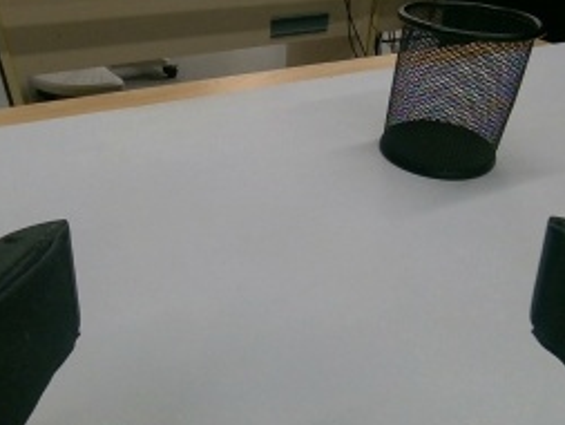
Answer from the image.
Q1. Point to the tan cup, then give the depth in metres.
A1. no tan cup in view

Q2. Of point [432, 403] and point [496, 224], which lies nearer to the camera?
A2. point [432, 403]

